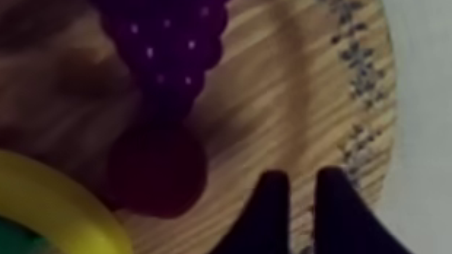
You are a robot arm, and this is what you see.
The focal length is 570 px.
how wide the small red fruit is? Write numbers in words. Two inches
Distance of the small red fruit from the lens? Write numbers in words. Eleven inches
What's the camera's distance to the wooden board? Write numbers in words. Twelve inches
